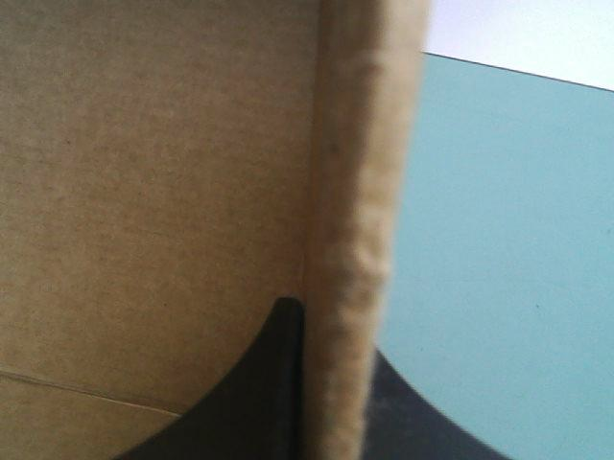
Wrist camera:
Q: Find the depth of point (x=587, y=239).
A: 37.0 centimetres
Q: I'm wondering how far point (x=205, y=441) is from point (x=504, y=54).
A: 45.8 centimetres
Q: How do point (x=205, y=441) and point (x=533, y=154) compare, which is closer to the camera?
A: point (x=205, y=441)
